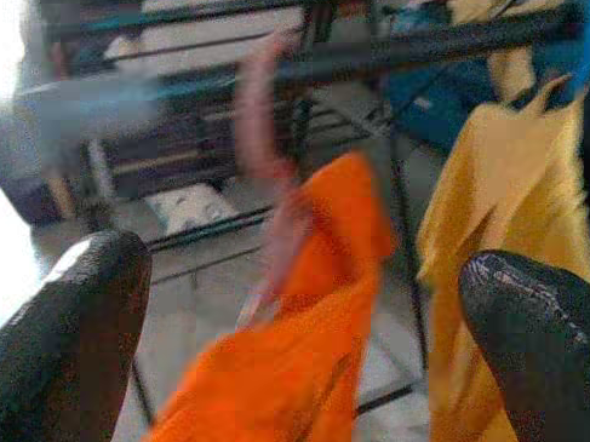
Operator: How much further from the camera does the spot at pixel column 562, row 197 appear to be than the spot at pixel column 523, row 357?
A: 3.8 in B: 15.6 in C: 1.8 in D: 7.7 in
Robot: A
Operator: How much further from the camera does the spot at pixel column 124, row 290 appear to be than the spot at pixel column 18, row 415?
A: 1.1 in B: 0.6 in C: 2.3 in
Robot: A
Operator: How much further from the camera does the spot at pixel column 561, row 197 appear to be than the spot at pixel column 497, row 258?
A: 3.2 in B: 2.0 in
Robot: A
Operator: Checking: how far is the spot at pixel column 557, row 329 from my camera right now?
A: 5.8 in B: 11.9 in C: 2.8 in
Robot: C
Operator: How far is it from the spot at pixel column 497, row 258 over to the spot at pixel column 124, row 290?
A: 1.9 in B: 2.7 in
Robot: B
